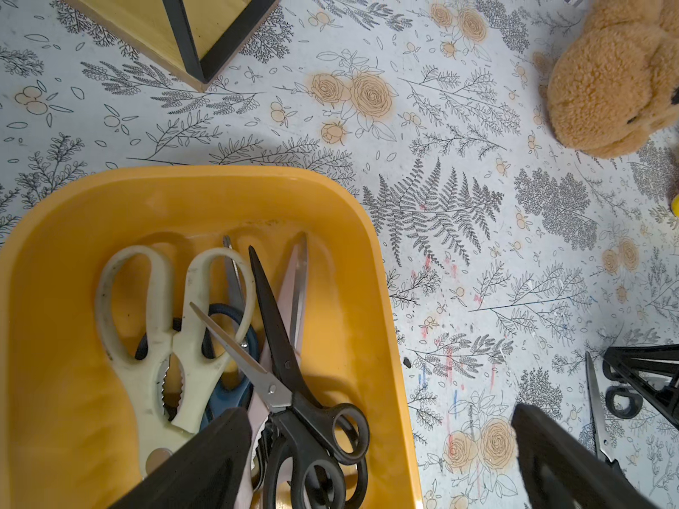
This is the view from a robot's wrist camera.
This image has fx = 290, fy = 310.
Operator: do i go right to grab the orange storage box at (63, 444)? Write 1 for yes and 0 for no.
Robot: 0
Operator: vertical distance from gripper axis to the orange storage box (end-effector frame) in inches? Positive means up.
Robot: -1.6
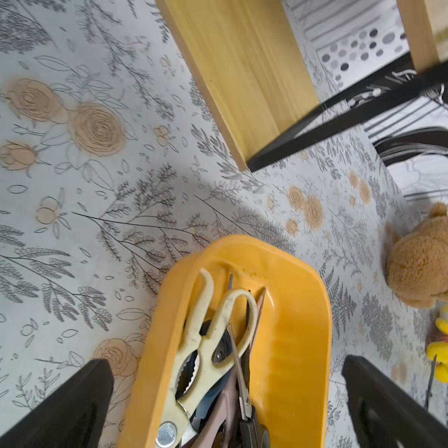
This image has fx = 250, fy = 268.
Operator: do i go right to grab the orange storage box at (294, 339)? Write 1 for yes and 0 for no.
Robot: 1
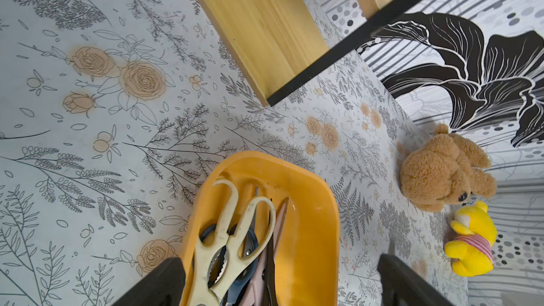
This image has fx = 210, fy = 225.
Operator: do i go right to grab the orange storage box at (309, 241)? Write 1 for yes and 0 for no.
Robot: 1
